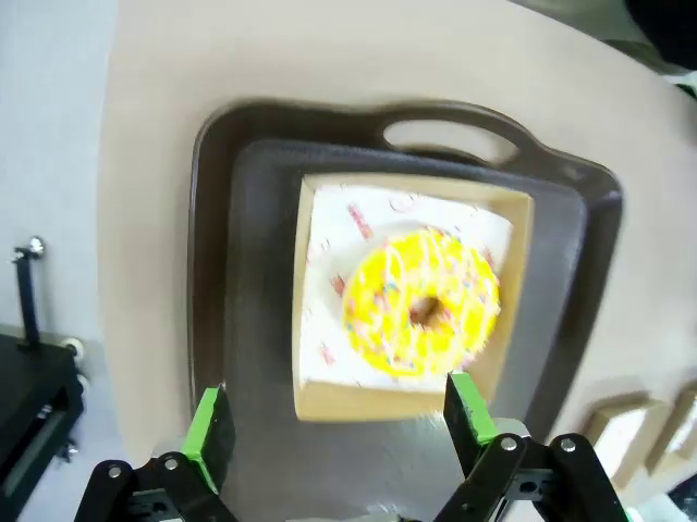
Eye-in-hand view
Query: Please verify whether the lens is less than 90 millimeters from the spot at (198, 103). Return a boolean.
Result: False
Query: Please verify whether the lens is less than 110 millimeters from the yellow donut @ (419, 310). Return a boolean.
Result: False
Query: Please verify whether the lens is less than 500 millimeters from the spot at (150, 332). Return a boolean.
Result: True
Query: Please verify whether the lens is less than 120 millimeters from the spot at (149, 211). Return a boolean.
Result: False
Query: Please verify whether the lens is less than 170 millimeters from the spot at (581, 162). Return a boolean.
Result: False
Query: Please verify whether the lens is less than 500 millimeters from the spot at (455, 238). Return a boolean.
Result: True
